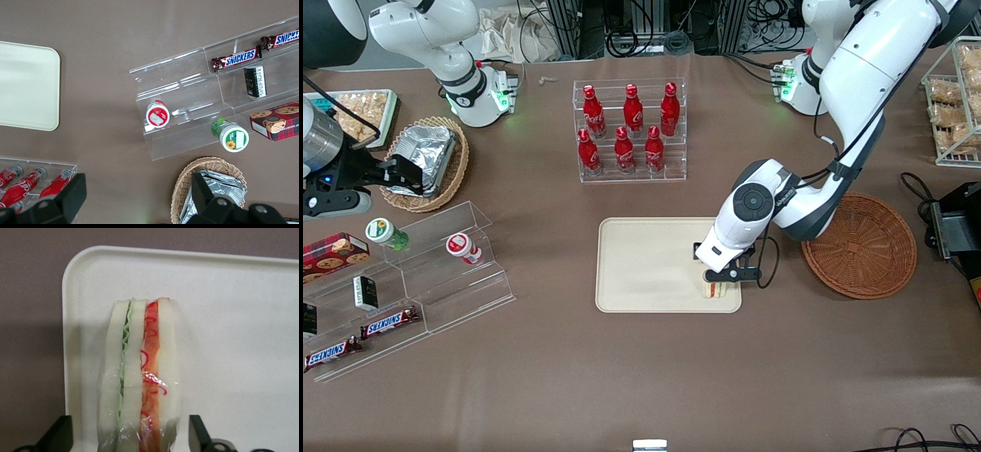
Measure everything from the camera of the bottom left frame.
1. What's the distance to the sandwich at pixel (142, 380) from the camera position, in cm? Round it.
Its depth is about 16cm.
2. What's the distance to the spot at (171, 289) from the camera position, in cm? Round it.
Its depth is about 20cm.
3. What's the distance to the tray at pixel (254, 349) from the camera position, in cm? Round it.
Its depth is about 21cm.
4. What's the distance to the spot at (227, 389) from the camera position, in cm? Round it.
Its depth is about 22cm.
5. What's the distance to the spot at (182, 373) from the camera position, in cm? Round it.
Its depth is about 21cm.
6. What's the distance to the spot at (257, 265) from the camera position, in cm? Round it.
Its depth is about 20cm.
